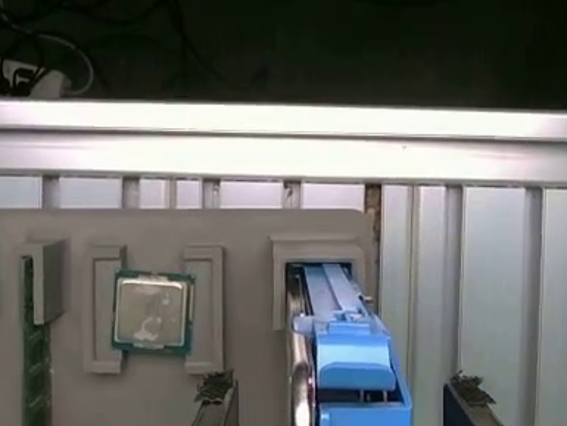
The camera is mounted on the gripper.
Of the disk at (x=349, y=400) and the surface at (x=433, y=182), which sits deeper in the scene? The surface at (x=433, y=182) is the farther one.
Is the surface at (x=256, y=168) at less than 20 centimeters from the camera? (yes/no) No.
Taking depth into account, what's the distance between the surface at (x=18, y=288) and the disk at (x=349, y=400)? About 20.5 centimeters apart.
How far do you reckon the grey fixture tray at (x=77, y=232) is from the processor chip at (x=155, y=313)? ~5.4 centimeters
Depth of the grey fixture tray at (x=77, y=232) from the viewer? About 27.8 centimeters.
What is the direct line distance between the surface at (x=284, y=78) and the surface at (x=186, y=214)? 84.8 centimeters or so.
